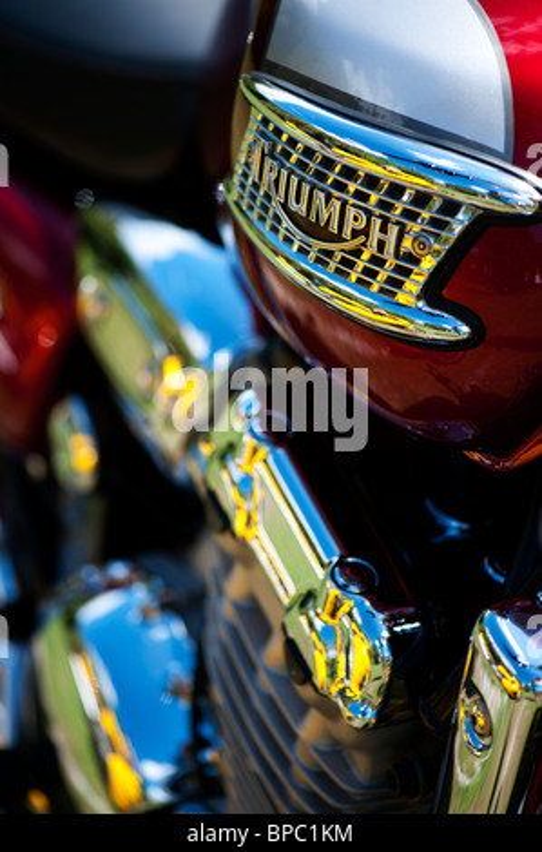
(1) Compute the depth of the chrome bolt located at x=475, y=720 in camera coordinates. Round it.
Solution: 32 in
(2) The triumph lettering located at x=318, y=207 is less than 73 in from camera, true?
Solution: yes
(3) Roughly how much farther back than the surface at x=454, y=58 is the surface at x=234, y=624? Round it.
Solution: 11 in
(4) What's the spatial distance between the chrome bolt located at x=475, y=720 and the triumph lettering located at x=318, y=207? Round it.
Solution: 10 in
